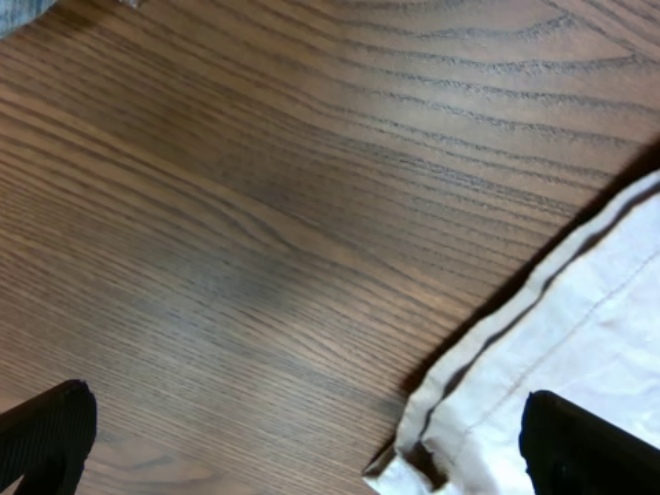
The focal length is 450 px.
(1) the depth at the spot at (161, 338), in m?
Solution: Roughly 0.227m.
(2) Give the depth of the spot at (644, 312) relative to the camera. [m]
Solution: 0.222m or so.
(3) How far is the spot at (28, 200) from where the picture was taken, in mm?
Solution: That's 202mm.
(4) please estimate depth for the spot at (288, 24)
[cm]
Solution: Around 17.8cm.
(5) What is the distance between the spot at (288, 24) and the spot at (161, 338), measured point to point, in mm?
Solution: Approximately 161mm.
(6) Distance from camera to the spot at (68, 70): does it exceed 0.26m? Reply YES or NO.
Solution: NO.
